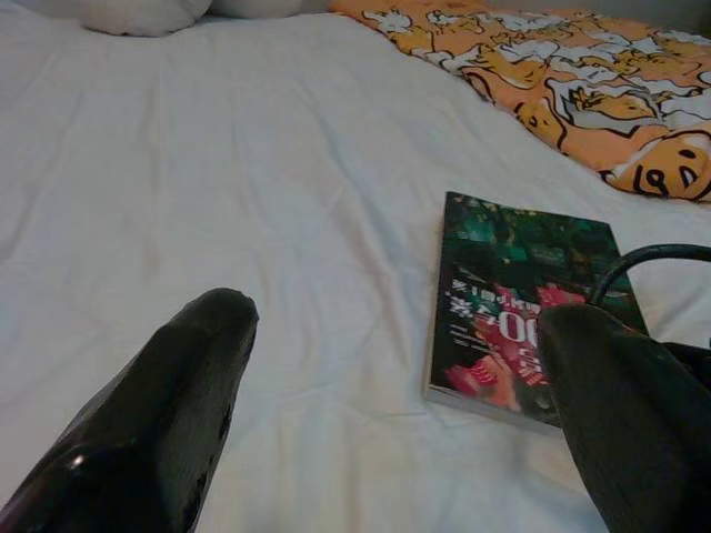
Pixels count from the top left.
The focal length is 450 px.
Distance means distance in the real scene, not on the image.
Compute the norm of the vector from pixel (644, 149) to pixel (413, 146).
The 3D distance between pixel (644, 149) and pixel (413, 146) comes to 10 in.
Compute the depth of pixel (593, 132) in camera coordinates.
From where the picture was taken, pixel (593, 132) is about 21 in away.
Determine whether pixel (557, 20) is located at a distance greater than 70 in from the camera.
No.
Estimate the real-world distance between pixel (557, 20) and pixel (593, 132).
The direct distance between pixel (557, 20) and pixel (593, 132) works out to 31 in.
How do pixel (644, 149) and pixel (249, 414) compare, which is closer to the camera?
Between pixel (644, 149) and pixel (249, 414), the lens is nearest to pixel (249, 414).
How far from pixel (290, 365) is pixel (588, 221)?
The distance separating pixel (588, 221) and pixel (290, 365) is roughly 11 in.
